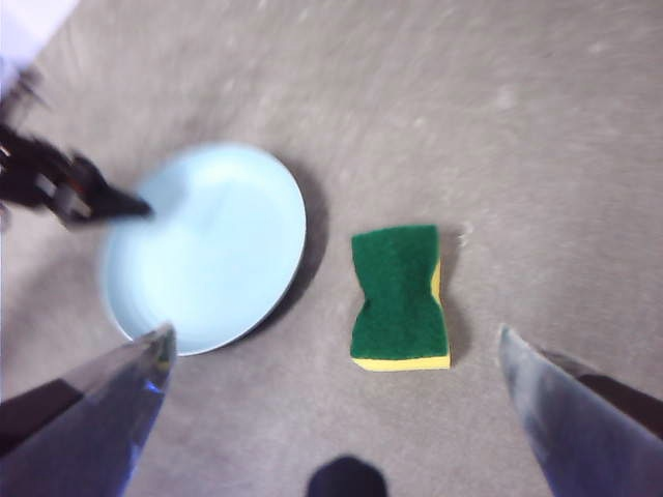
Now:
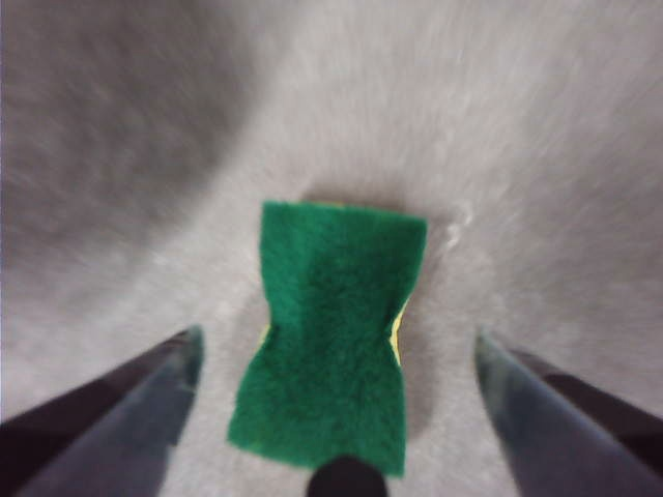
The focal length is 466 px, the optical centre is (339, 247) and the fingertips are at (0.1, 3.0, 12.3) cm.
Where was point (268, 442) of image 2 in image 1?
[372, 349]
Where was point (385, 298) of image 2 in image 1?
[422, 269]
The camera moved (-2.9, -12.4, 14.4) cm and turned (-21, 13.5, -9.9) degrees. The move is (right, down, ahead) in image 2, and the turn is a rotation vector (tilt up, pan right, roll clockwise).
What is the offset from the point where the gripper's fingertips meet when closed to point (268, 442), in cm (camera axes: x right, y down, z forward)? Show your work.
Same point in image 1: (372, 349)
Lens distortion: small
Corrected for the turn = (372, 349) rotated by (21, -13.5, 9.9) degrees = (258, 171)
Disparity in y = 171 - 442 = -271 px
Pixels from centre = 171 - 247 = -76 px
Depth = (focal length · move down - pixels from centre · move ahead) / disparity = (466 · (-12.4) - (-76) · 14.4) / (-271) = (-5778.4 - (-1094.4)) / (-271) = -4684 / (-271) = 17.3 cm
Right of the camera = (x - centre x) · depth / focal length = (268 - 339) · 17.3 / 466 = -2.6 cm
Down from the camera = (y - centre y) · depth / focal length = (442 - 247) · 17.3 / 466 = 7.2 cm
From the fingertips = (right, down, depth) - fingertips = (-2.6, 7.2, 17.3) - (0.1, 3.0, 12.3) = (-2.7, 4.2, 5.0) cm
Between the fingers? no
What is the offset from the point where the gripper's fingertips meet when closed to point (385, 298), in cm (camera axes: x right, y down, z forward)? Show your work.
Same point in image 1: (422, 269)
Lens distortion: small
Corrected for the turn = (422, 269) rotated by (21, -13.5, 9.9) degrees = (322, 99)
Disparity in y = 99 - 298 = -199 px
Pixels from centre = 99 - 247 = -148 px
Depth = (focal length · move down - pixels from centre · move ahead) / disparity = (466 · (-12.4) - (-148) · 14.4) / (-199) = (-5778.4 - (-2131.2)) / (-199) = -3647.2 / (-199) = 18.3 cm
Right of the camera = (x - centre x) · depth / focal length = (385 - 339) · 18.3 / 466 = 1.8 cm
Down from the camera = (y - centre y) · depth / focal length = (298 - 247) · 18.3 / 466 = 2.0 cm
From the fingertips = (right, down, depth) - fingertips = (1.8, 2.0, 18.3) - (0.1, 3.0, 12.3) = (1.7, -1.0, 6.0) cm
Between the fingers? no
